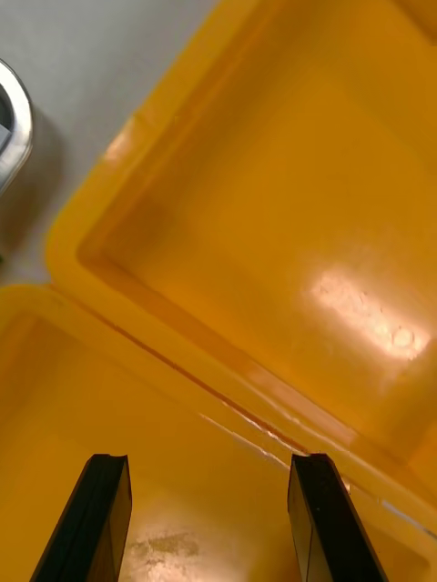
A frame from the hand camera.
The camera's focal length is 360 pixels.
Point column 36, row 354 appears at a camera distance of 0.242 metres.
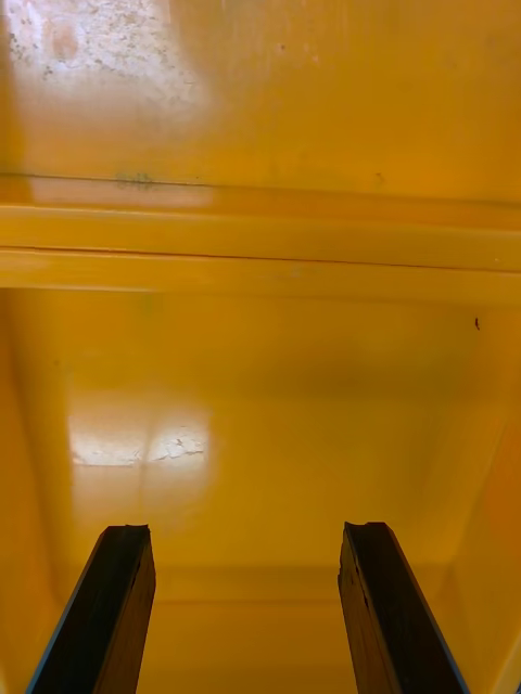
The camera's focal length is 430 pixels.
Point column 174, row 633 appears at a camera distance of 0.314 metres.
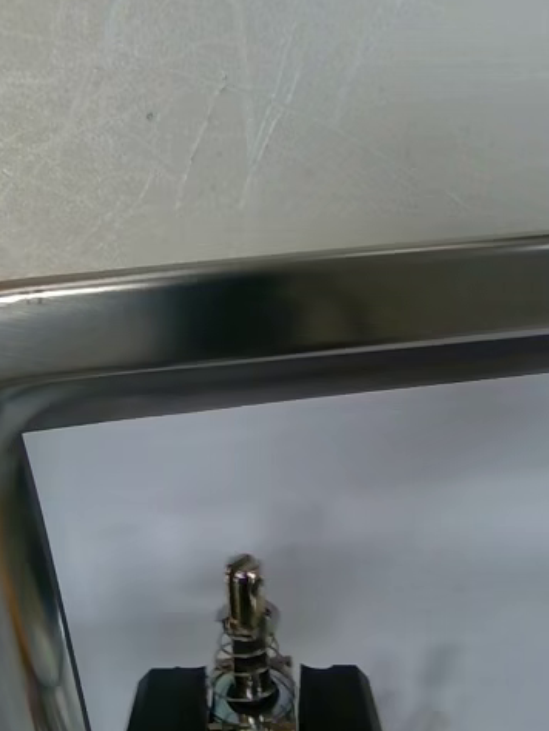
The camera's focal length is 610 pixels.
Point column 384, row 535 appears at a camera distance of 0.119 metres.
